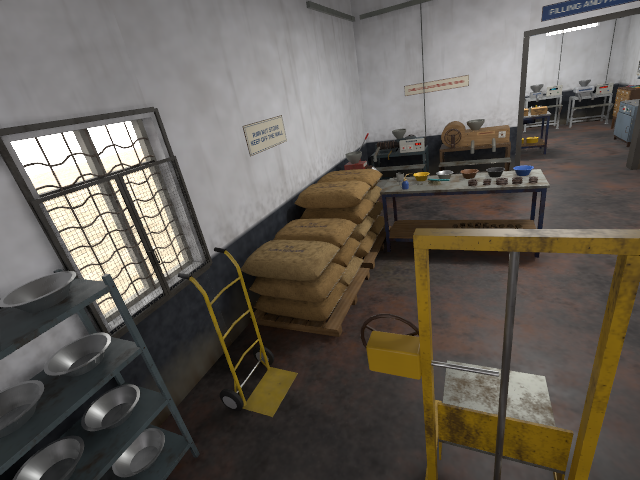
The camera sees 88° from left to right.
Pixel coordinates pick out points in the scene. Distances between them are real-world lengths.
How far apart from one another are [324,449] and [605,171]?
6.389m

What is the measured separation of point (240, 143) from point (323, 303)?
1734 mm

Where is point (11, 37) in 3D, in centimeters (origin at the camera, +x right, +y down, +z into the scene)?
(-152.0, -99.7, 163.4)

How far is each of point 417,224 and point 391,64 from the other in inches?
137.03

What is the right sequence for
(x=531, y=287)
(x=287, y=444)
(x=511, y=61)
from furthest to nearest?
(x=511, y=61), (x=531, y=287), (x=287, y=444)

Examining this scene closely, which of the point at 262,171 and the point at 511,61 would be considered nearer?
the point at 262,171

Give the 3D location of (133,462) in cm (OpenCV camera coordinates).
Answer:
(-116.1, 138.5, 206.5)

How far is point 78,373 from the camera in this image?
1.655 metres

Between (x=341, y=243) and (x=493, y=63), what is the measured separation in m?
4.618

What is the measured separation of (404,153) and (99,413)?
5.696 meters

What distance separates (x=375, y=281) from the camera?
3.729 metres

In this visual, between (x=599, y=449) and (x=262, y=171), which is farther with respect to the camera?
(x=262, y=171)

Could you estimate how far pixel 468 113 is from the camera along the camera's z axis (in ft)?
19.617

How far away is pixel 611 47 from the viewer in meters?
8.297

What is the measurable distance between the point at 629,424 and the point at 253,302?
2.965m

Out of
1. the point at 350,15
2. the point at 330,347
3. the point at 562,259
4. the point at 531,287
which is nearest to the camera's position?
the point at 330,347

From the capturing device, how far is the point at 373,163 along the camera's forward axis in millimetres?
6429

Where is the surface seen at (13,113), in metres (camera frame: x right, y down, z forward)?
(-1.522, -0.628, 1.647)

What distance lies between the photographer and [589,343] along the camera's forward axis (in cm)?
247.5

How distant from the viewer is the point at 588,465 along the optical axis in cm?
124.3

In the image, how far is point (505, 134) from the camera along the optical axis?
17.897 ft

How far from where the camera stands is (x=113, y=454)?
1690 mm

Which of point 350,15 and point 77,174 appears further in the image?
point 77,174
